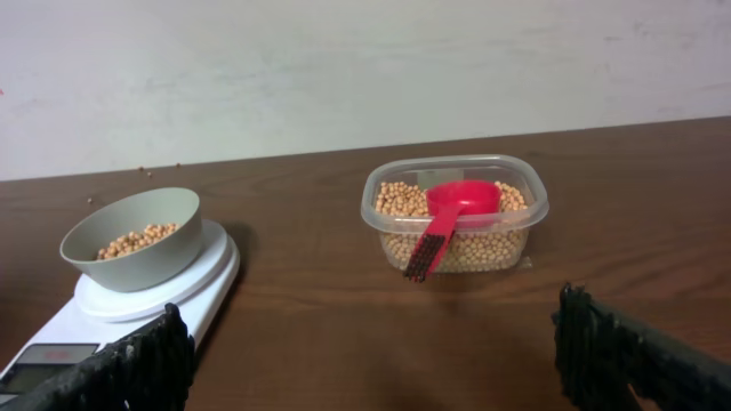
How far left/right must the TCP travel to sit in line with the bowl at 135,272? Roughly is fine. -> 188 mm left to line up with the bowl at 135,272.
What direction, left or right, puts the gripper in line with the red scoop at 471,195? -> I'm going with right.
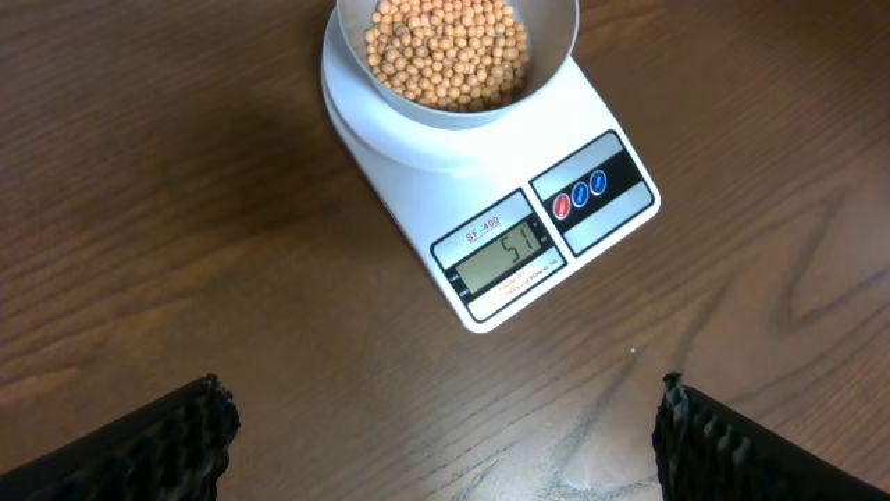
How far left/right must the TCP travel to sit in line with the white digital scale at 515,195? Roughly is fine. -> 40 mm right to line up with the white digital scale at 515,195.
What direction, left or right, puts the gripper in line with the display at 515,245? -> I'm going with right.
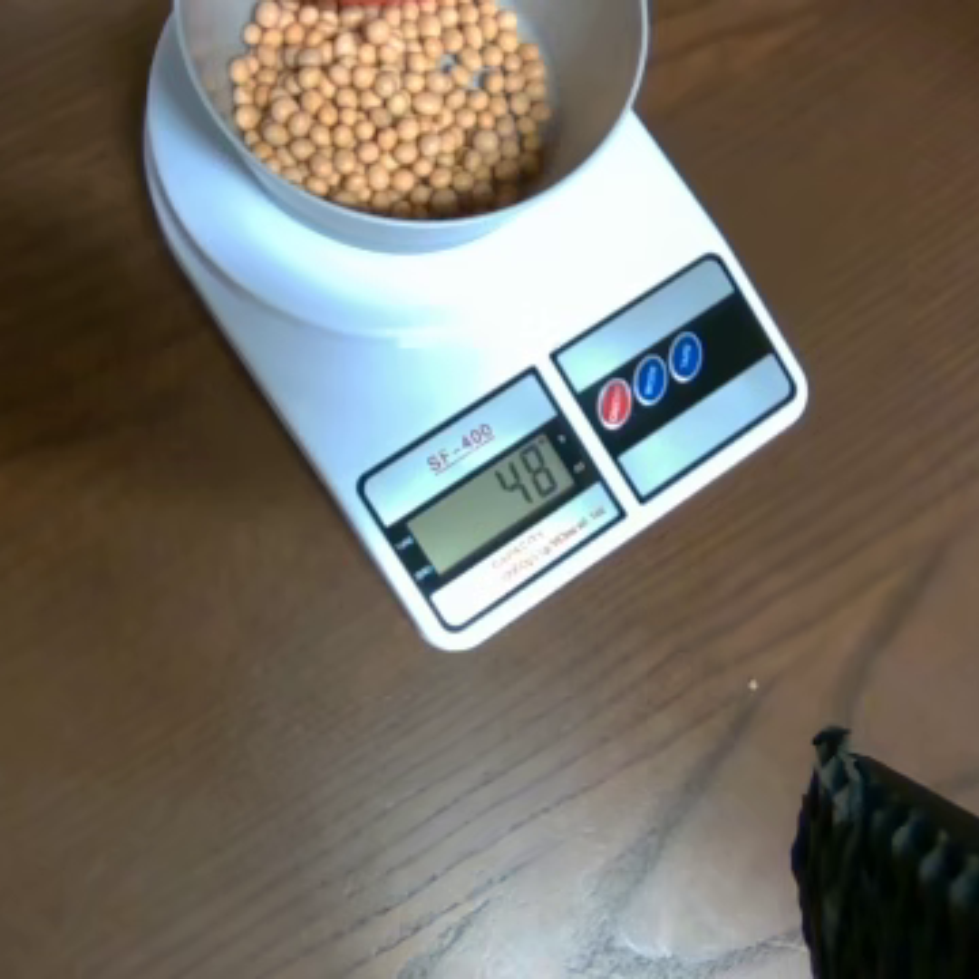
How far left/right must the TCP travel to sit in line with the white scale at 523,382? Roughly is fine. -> 40 mm right to line up with the white scale at 523,382.
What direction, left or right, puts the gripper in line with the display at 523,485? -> I'm going with right.
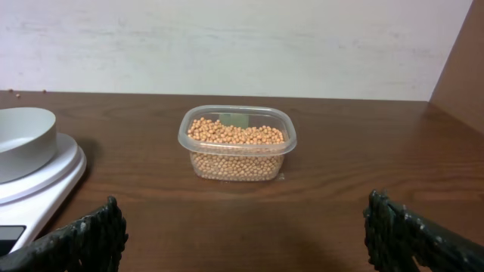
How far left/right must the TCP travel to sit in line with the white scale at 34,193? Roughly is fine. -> 239 mm left to line up with the white scale at 34,193.
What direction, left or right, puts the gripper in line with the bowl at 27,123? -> I'm going with left.
